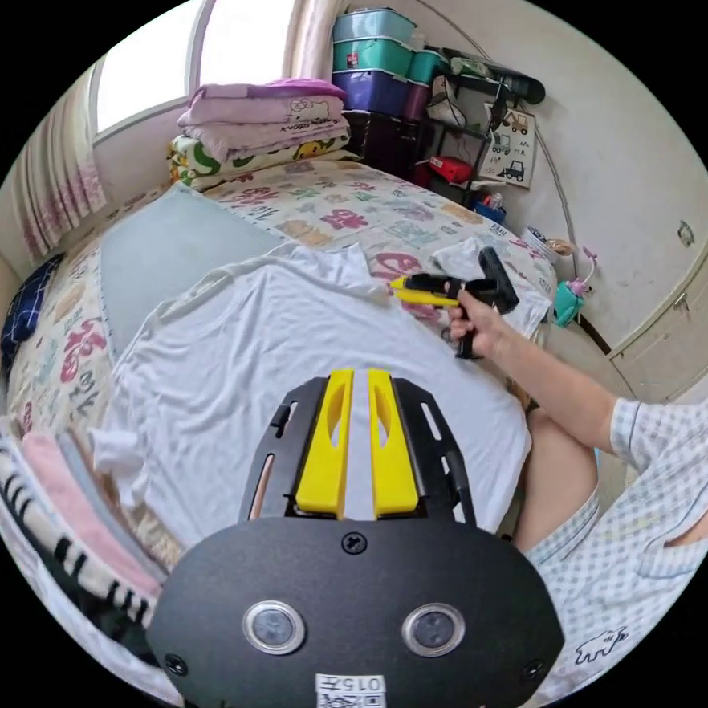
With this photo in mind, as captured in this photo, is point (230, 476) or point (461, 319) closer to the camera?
point (230, 476)

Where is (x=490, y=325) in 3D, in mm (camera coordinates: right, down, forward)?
(255, -56, 378)

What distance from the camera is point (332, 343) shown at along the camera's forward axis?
469mm

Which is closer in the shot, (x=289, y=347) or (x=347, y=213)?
(x=289, y=347)

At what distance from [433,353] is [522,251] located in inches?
39.02

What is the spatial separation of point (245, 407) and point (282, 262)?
1.298 feet

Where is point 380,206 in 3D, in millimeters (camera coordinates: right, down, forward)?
(115, -673, 907)

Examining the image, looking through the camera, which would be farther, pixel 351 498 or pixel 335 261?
pixel 335 261

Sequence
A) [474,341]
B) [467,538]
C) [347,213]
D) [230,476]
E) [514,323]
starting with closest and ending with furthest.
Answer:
[467,538], [230,476], [474,341], [514,323], [347,213]

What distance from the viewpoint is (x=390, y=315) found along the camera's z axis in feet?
1.75

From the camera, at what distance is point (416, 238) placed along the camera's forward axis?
0.79m

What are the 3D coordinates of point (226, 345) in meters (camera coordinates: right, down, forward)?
(-0.266, -0.020, 0.430)

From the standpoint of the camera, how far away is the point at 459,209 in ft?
3.53

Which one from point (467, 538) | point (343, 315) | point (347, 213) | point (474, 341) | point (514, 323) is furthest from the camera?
point (347, 213)

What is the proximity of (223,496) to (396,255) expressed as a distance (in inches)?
30.64

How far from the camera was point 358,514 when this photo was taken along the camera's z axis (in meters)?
0.31

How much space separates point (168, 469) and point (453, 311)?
0.62 meters

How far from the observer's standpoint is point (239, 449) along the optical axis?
0.34 meters

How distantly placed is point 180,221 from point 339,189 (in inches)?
30.35

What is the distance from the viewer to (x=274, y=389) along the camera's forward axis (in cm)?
40.3

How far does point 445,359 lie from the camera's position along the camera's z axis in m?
0.49

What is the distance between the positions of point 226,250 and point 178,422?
525 millimetres

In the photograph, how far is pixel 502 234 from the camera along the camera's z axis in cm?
99.0
